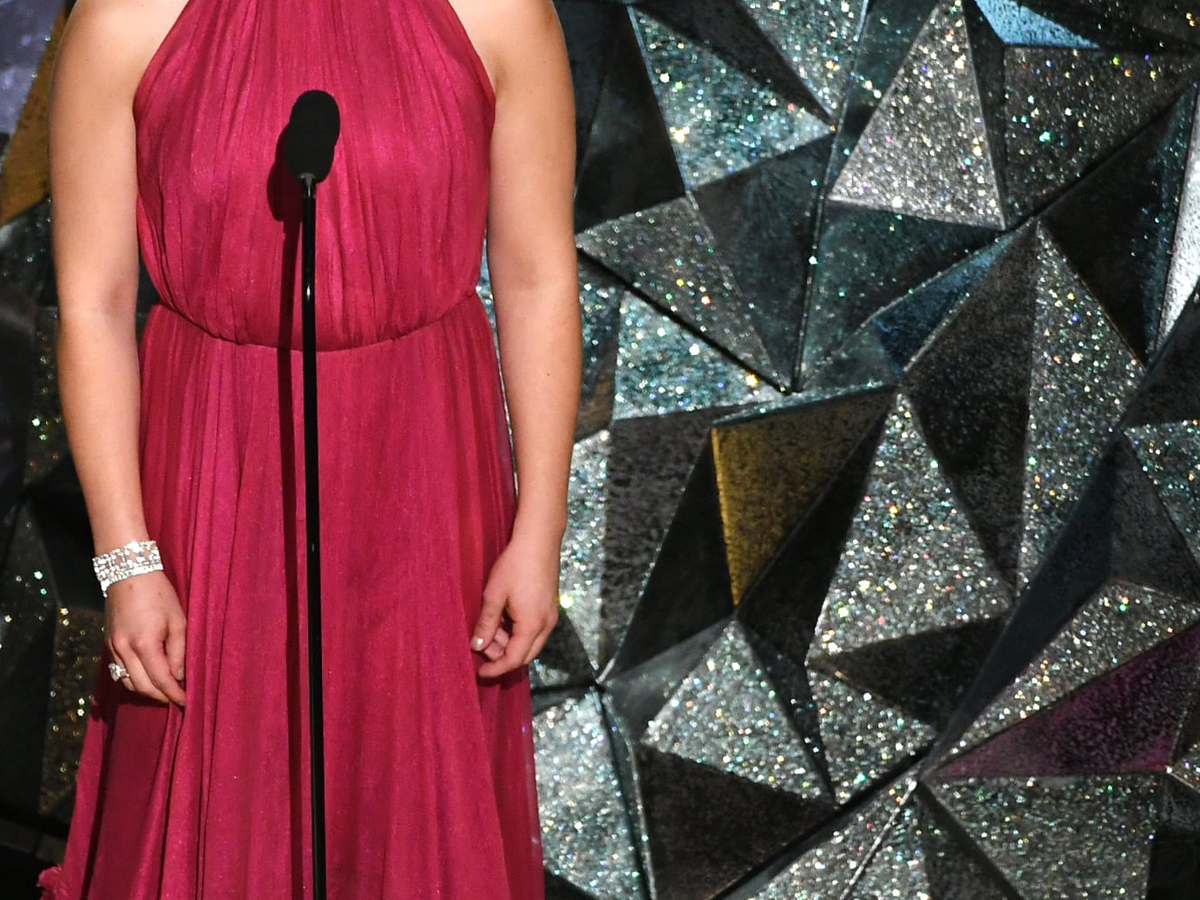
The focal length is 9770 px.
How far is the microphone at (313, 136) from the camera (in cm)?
773.9
